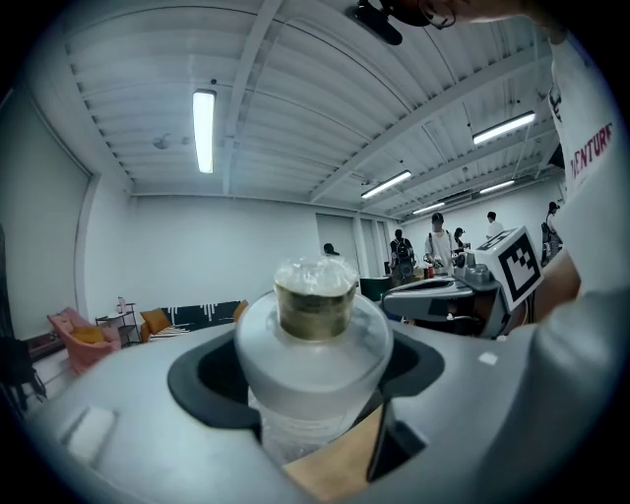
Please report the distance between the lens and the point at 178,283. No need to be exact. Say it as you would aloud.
seven feet
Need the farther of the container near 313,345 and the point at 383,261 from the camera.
the point at 383,261
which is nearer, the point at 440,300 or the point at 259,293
the point at 440,300
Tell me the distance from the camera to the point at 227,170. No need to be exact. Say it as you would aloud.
six feet
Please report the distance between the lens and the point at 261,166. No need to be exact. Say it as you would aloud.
eight feet
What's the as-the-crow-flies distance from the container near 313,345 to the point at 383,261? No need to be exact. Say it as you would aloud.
nineteen feet
